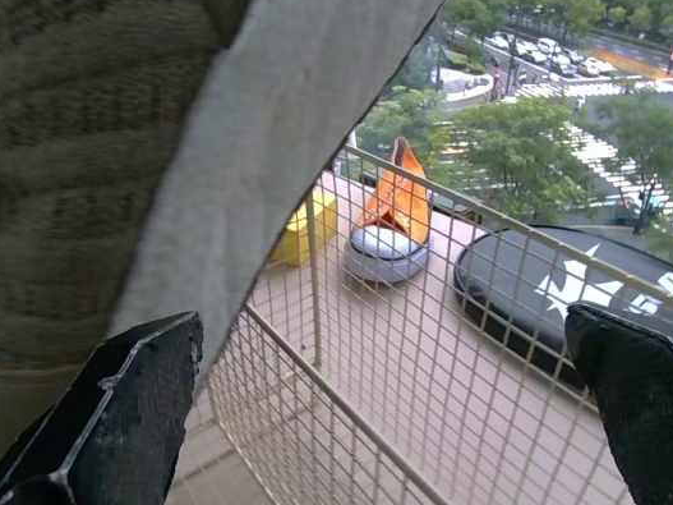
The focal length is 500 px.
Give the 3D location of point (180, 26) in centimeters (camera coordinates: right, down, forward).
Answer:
(-2.9, -4.3, 9.6)

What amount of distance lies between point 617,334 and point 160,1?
0.102 meters

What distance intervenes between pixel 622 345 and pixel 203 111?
9.0 cm

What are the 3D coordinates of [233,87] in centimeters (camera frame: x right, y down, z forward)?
(-2.1, -3.4, 10.4)

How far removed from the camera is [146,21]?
94 mm

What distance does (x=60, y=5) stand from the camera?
0.315 feet

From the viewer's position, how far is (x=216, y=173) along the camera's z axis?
0.111 meters

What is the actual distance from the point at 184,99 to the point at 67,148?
0.086 feet

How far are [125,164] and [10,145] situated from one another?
0.084 feet

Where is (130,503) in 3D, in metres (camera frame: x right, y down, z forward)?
(-0.029, 0.036, 0.070)

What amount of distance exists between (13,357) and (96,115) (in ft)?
0.192

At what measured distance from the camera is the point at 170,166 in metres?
0.105

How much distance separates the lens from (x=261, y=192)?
0.126 m

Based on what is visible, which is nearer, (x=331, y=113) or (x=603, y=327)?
(x=603, y=327)

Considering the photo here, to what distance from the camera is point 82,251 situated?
0.351 feet

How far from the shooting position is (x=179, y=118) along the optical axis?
0.334 ft

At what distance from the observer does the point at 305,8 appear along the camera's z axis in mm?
104

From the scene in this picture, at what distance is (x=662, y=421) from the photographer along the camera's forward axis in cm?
7.3
